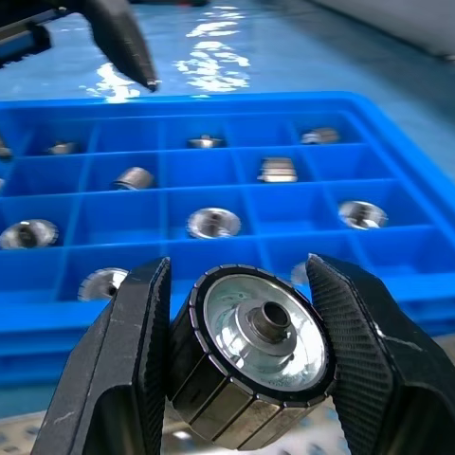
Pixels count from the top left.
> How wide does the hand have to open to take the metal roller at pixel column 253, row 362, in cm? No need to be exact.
Maybe 3 centimeters.
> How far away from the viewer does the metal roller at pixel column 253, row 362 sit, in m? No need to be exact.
It's roughly 0.07 meters from the lens.
